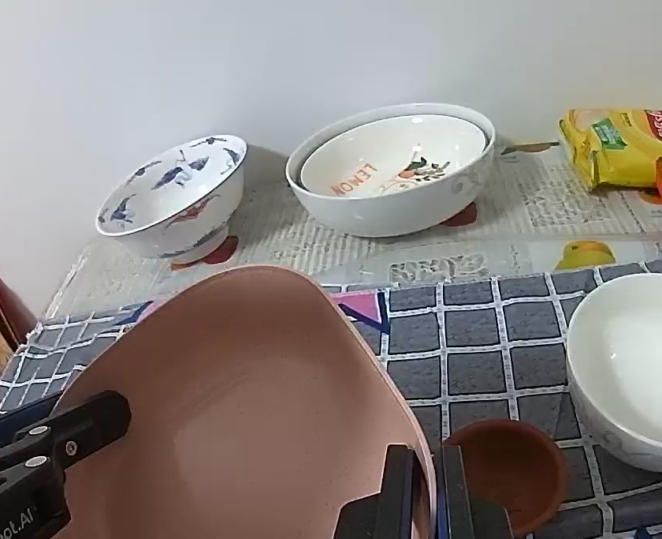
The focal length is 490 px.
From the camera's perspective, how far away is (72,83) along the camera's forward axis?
537 millimetres

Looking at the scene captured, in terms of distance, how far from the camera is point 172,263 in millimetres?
525

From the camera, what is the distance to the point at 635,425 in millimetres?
221

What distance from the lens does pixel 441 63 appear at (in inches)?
19.08

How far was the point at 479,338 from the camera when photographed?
0.318 meters

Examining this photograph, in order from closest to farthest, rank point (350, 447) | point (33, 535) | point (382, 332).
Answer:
point (33, 535), point (350, 447), point (382, 332)

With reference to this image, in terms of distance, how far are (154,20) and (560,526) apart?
604 millimetres

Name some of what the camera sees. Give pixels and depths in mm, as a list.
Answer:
- pink plate [240,415]: 158 mm

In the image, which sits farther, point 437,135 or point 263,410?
point 437,135

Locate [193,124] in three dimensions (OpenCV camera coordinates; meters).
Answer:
(-0.171, -0.178, 0.561)

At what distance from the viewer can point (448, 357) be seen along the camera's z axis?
0.314 metres

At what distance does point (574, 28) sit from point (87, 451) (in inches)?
21.60

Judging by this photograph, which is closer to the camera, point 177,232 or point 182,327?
point 182,327

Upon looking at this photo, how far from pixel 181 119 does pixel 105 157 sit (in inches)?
5.15

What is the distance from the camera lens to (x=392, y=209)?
14.97 inches

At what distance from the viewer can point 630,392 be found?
0.238m

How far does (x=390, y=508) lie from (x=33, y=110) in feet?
2.306

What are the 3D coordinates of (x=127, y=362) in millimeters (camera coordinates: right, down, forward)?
(-78, 32, 169)
